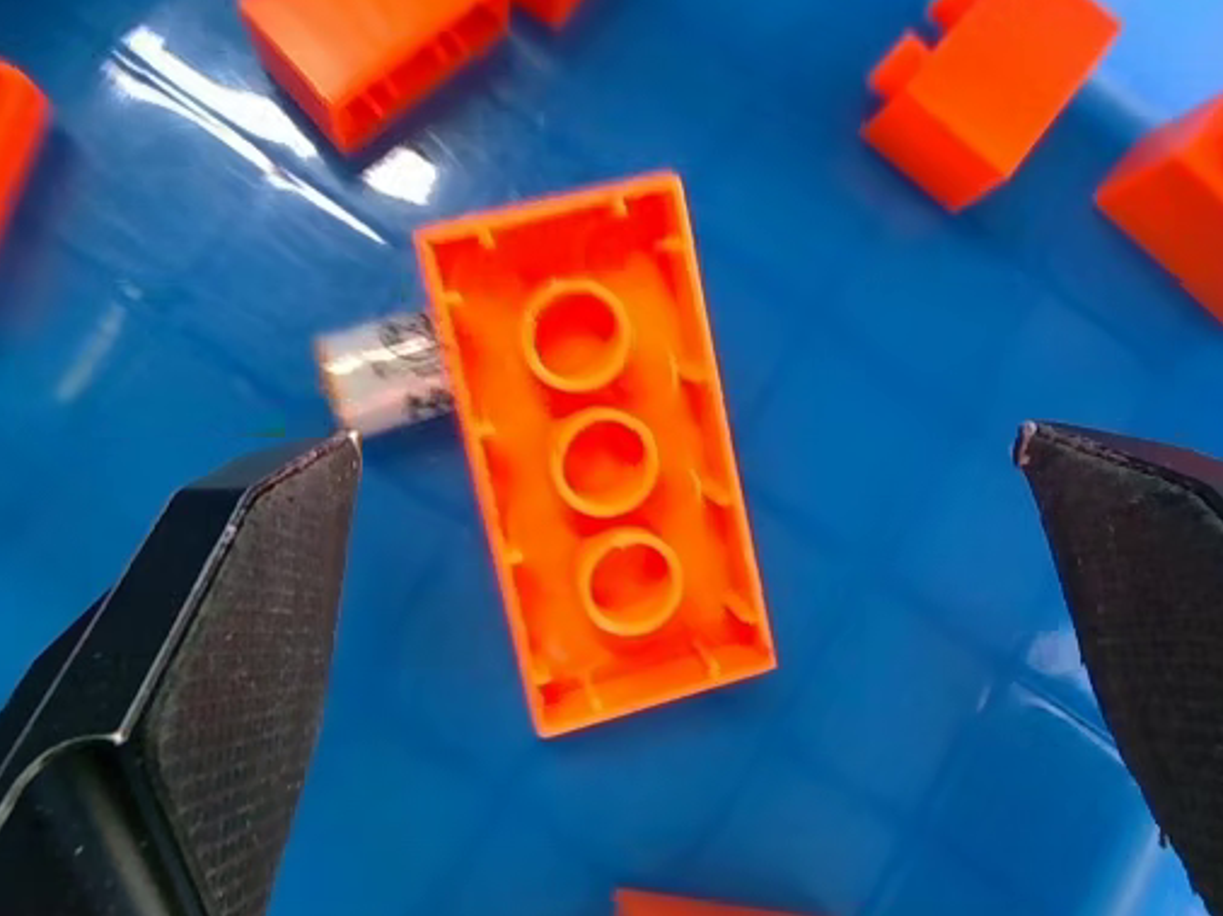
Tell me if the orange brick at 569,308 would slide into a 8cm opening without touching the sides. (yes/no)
yes
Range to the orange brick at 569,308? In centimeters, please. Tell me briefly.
From the viewpoint of this photo, the orange brick at 569,308 is 12cm away.
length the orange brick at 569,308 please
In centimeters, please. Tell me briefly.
Measured along its longest side, the orange brick at 569,308 is about 6cm.
